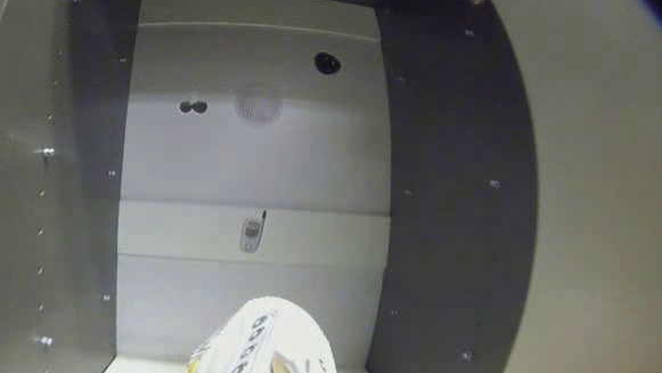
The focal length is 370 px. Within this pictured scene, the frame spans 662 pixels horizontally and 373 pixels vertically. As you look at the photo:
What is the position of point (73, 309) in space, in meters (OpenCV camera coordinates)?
(-0.219, 0.122, 0.251)

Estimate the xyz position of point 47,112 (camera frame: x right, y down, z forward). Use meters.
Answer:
(-0.195, -0.072, 0.209)

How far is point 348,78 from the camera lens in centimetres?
51.5

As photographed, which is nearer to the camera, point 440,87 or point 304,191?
point 440,87

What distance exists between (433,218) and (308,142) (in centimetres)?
19.6

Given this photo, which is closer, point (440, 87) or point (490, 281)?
point (490, 281)

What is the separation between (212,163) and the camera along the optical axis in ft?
1.464

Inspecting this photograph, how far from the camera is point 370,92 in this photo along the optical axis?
0.520 m

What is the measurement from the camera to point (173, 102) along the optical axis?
44.3 cm

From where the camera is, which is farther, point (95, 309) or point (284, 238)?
point (284, 238)

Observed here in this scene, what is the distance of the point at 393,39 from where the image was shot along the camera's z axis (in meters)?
0.492

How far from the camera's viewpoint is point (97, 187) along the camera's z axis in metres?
0.321

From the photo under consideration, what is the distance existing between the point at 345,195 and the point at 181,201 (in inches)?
8.23

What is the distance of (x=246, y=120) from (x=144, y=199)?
0.572 ft

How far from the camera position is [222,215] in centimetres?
44.0

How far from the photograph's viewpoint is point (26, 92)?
17.8cm

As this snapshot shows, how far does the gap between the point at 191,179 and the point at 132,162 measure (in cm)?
8.1
